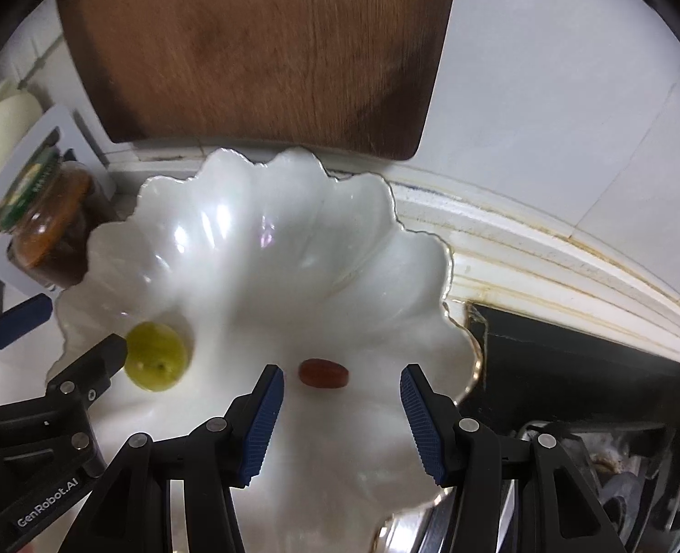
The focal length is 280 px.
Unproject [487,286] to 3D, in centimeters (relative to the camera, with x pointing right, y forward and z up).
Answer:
(12.4, 21.4, -0.7)

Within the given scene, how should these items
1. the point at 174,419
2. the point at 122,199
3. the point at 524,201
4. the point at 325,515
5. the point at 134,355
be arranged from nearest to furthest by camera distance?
the point at 325,515 < the point at 134,355 < the point at 174,419 < the point at 524,201 < the point at 122,199

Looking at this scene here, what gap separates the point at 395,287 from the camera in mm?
178

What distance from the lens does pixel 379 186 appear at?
173 mm

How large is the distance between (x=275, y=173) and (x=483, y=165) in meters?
0.149

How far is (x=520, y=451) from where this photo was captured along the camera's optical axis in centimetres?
6.0

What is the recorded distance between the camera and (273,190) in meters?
0.201

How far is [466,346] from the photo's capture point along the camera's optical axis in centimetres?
12.6

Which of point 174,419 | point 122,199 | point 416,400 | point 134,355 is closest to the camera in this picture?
point 416,400

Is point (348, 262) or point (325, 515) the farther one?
point (348, 262)

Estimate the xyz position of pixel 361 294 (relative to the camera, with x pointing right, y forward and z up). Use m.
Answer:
(0.015, 0.194, -0.012)

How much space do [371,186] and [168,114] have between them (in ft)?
0.508

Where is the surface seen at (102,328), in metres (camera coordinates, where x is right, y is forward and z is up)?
(-0.188, 0.160, -0.037)

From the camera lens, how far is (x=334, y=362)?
179 millimetres

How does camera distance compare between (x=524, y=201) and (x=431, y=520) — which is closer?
(x=431, y=520)

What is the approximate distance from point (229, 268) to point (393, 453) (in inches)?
6.95

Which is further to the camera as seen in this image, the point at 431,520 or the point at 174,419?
the point at 174,419

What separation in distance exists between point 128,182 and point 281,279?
248 millimetres

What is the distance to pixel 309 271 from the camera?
210 millimetres

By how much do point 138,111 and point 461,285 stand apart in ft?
0.963

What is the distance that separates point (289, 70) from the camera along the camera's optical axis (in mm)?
112

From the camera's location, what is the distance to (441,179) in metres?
0.192

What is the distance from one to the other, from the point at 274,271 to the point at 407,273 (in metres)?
0.101
